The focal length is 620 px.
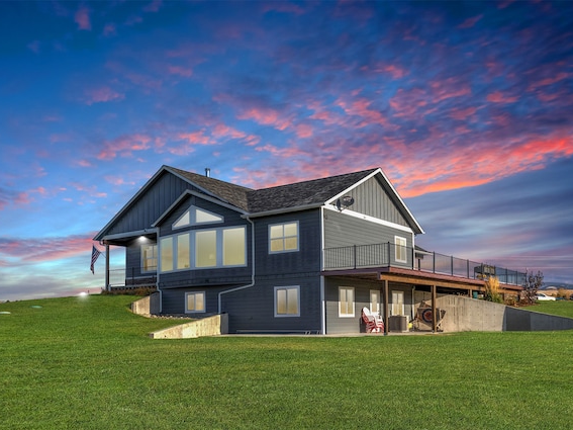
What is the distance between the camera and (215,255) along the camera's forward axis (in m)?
29.1

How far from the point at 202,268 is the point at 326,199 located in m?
7.24

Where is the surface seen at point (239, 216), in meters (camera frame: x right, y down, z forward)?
(-2.21, 0.05, 28.56)

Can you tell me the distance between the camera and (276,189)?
31.4 metres

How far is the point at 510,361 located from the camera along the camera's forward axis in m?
14.4

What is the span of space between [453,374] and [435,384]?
137 cm

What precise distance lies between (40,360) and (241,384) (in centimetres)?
584

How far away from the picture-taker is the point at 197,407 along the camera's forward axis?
9.32m

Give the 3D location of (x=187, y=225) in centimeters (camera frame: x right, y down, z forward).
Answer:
(-486, 50, 3016)

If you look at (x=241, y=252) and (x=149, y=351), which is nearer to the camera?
(x=149, y=351)

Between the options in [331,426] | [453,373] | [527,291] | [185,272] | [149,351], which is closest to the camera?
[331,426]

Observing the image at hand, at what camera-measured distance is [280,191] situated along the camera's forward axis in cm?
3059

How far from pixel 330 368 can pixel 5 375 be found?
657 cm

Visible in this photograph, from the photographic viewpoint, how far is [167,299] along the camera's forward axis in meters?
31.5

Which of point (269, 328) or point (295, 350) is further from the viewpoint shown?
point (269, 328)

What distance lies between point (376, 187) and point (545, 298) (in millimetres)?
26986

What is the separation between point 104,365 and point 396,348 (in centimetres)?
809

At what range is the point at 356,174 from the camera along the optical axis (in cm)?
3024

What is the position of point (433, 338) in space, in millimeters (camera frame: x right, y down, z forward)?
(5096, 4290, 21504)

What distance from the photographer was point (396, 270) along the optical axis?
25.2m

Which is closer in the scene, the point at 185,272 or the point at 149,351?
the point at 149,351

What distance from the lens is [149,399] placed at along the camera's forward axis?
32.4ft

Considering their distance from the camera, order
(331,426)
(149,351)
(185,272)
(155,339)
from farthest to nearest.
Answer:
1. (185,272)
2. (155,339)
3. (149,351)
4. (331,426)
